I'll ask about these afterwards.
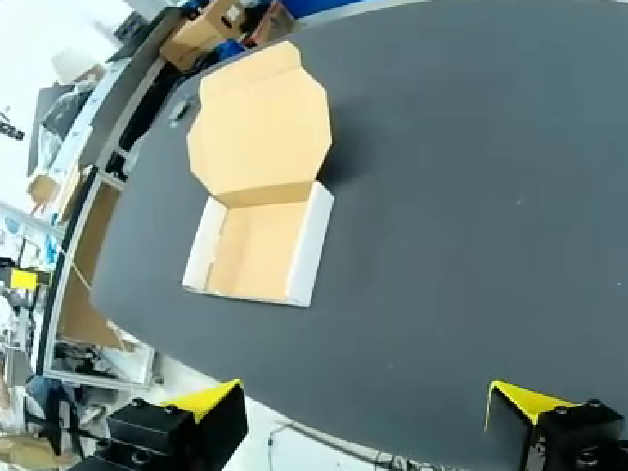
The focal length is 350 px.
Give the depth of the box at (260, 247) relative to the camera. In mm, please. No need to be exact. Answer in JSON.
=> {"value_mm": 463}
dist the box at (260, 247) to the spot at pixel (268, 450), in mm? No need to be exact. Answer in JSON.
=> {"value_mm": 935}
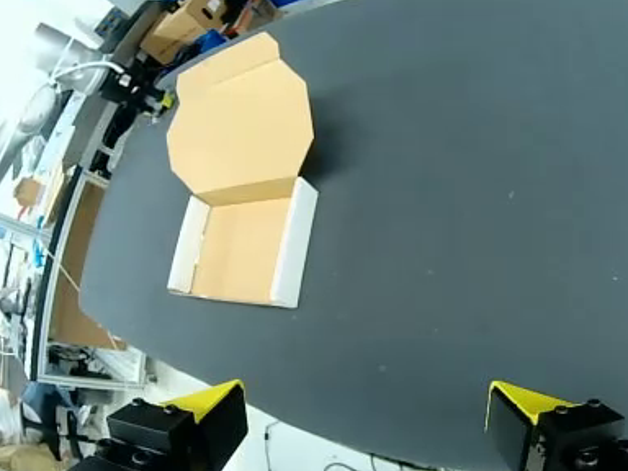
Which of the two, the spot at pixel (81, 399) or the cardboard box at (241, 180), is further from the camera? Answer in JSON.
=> {"value": "spot at pixel (81, 399)"}
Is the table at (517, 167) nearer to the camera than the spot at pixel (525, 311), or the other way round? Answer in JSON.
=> {"value": "spot at pixel (525, 311)"}
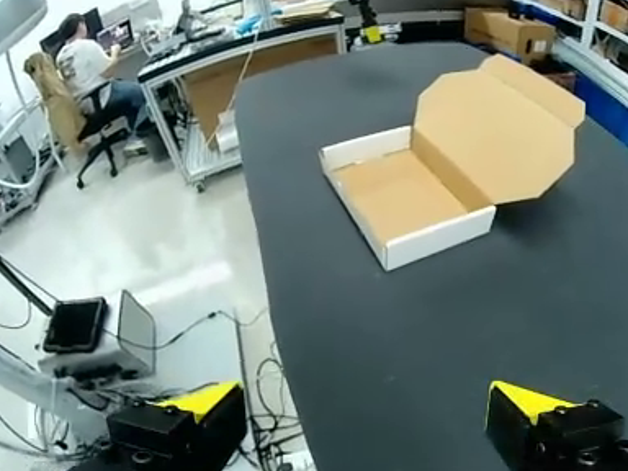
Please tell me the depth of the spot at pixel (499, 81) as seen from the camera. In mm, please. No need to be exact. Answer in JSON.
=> {"value_mm": 395}
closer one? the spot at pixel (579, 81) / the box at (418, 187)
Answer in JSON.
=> {"value": "box at (418, 187)"}
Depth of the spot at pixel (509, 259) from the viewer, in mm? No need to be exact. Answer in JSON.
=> {"value_mm": 345}
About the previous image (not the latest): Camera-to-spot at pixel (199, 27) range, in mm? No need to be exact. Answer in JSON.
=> {"value_mm": 1773}
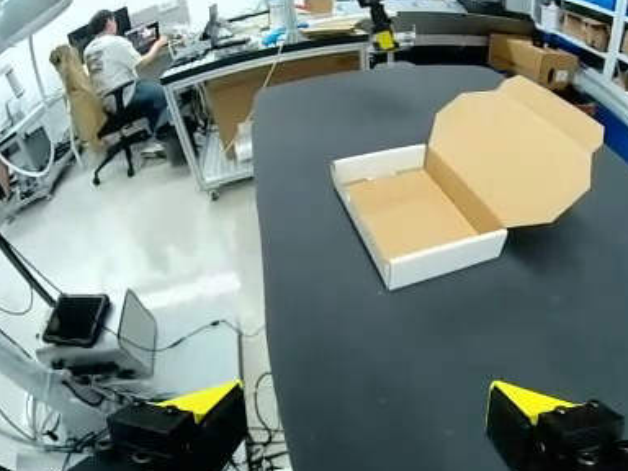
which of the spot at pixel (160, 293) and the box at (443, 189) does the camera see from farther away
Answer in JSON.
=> {"value": "spot at pixel (160, 293)"}
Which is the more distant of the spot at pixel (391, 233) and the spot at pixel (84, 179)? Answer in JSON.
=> {"value": "spot at pixel (84, 179)"}
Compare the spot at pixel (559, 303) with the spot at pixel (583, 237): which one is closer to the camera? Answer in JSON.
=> {"value": "spot at pixel (559, 303)"}
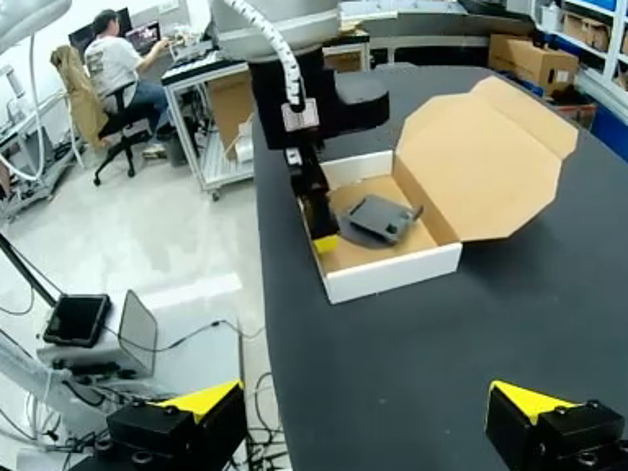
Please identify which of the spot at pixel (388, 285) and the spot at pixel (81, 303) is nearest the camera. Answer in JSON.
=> {"value": "spot at pixel (388, 285)"}
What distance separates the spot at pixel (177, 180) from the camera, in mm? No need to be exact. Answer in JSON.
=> {"value_mm": 2052}
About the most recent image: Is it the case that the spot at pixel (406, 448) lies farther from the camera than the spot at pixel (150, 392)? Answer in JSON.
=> {"value": false}
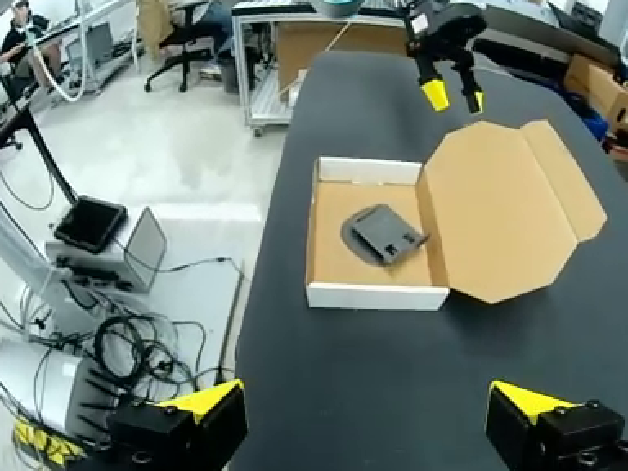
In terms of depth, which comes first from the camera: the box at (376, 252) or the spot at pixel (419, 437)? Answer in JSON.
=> {"value": "spot at pixel (419, 437)"}
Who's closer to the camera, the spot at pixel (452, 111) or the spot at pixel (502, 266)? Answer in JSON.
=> {"value": "spot at pixel (502, 266)"}
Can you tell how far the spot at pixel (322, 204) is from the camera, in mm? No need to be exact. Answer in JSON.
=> {"value_mm": 452}
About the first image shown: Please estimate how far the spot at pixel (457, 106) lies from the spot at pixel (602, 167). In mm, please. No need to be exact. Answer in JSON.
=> {"value_mm": 196}
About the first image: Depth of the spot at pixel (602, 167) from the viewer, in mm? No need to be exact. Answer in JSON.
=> {"value_mm": 262}
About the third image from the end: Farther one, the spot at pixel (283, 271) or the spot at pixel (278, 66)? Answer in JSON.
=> {"value": "spot at pixel (278, 66)"}
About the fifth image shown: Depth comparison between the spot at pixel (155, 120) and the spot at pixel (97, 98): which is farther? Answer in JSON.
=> {"value": "spot at pixel (155, 120)"}
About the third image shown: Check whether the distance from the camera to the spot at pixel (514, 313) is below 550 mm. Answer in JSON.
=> {"value": true}
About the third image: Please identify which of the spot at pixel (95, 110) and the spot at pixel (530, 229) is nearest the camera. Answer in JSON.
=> {"value": "spot at pixel (530, 229)"}
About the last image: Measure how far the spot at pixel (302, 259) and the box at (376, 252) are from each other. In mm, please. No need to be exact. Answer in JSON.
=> {"value_mm": 87}
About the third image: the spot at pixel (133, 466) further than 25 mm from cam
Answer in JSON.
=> {"value": true}
